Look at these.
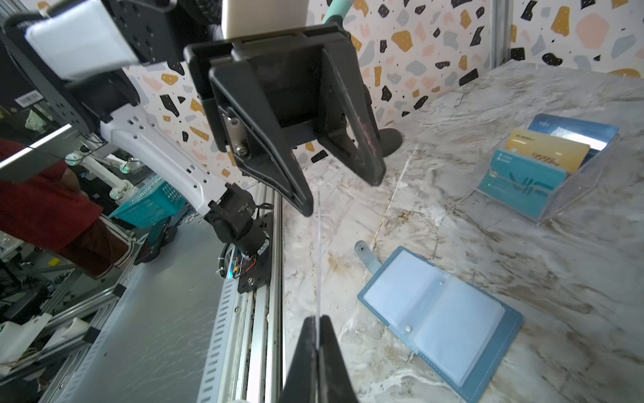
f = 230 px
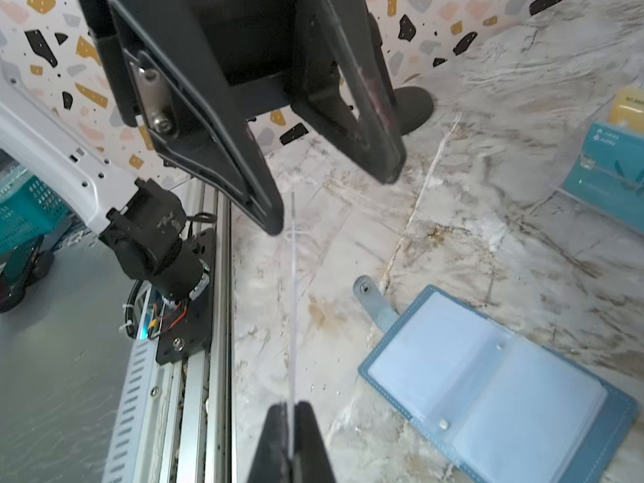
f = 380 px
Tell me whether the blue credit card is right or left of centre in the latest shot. right
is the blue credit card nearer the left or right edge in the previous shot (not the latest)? right
